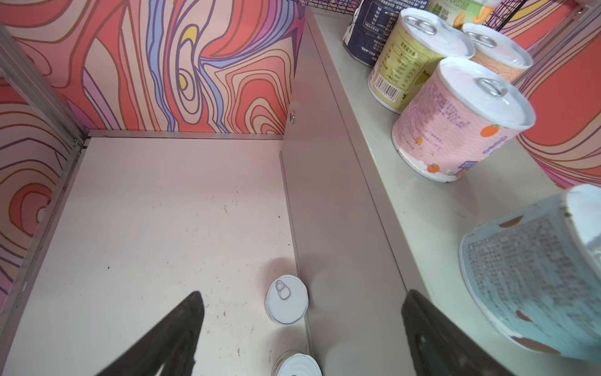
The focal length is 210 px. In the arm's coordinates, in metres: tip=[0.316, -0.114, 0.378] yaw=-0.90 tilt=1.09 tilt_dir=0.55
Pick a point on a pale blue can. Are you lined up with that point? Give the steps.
Pale blue can: pixel (529, 257)
Where the gripper would land if lowered straight down: (254, 334)
Error right in the picture: about 0.122 m
Error up in the picture: about 0.022 m
Picture right, in the arm's axes = (cos(yaw), sin(yaw)) = (cos(-0.90), sin(-0.90)) = (0.622, -0.783)
Picture up, in the arm's axes = (-sin(yaw), cos(yaw)) = (0.783, 0.622)
Move = error right * picture right + error up * picture up = 0.122 * (0.622, -0.783) + 0.022 * (0.783, 0.622) = (0.093, -0.082) m
New position = tip + move = (0.316, -0.114) + (0.093, -0.082) = (0.409, -0.196) m
Length of the move = sqrt(0.093^2 + (-0.082)^2) = 0.124 m
Lined up (within 0.02 m)? 0.124 >= 0.02, so no
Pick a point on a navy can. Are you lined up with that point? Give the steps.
Navy can: pixel (376, 13)
Where the gripper would land if lowered straight down: (254, 334)
Error right in the picture: about 0.073 m
Error up in the picture: about 0.251 m
Picture right, in the arm's axes = (cos(yaw), sin(yaw)) = (cos(-0.90), sin(-0.90)) = (0.622, -0.783)
Picture up, in the arm's axes = (-sin(yaw), cos(yaw)) = (0.783, 0.622)
Move = error right * picture right + error up * picture up = 0.073 * (0.622, -0.783) + 0.251 * (0.783, 0.622) = (0.242, 0.099) m
New position = tip + move = (0.316, -0.114) + (0.242, 0.099) = (0.558, -0.015) m
Length of the move = sqrt(0.242^2 + 0.099^2) = 0.261 m
Lined up (within 0.02 m)? 0.261 >= 0.02, so no
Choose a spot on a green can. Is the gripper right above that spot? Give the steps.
Green can: pixel (422, 41)
Where the gripper would land if lowered straight down: (254, 334)
Error right in the picture: about 0.094 m
Error up in the picture: about 0.180 m
Picture right, in the arm's axes = (cos(yaw), sin(yaw)) = (cos(-0.90), sin(-0.90)) = (0.622, -0.783)
Picture up, in the arm's axes = (-sin(yaw), cos(yaw)) = (0.783, 0.622)
Move = error right * picture right + error up * picture up = 0.094 * (0.622, -0.783) + 0.180 * (0.783, 0.622) = (0.199, 0.038) m
New position = tip + move = (0.316, -0.114) + (0.199, 0.038) = (0.515, -0.076) m
Length of the move = sqrt(0.199^2 + 0.038^2) = 0.203 m
Lined up (within 0.02 m)? 0.203 >= 0.02, so no
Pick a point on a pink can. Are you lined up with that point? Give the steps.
Pink can: pixel (468, 111)
Where the gripper would land if lowered straight down: (254, 334)
Error right in the picture: about 0.105 m
Error up in the picture: about 0.105 m
Picture right, in the arm's axes = (cos(yaw), sin(yaw)) = (cos(-0.90), sin(-0.90)) = (0.622, -0.783)
Picture up, in the arm's axes = (-sin(yaw), cos(yaw)) = (0.783, 0.622)
Move = error right * picture right + error up * picture up = 0.105 * (0.622, -0.783) + 0.105 * (0.783, 0.622) = (0.148, -0.017) m
New position = tip + move = (0.316, -0.114) + (0.148, -0.017) = (0.464, -0.131) m
Length of the move = sqrt(0.148^2 + (-0.017)^2) = 0.149 m
Lined up (within 0.02 m)? 0.149 >= 0.02, so no
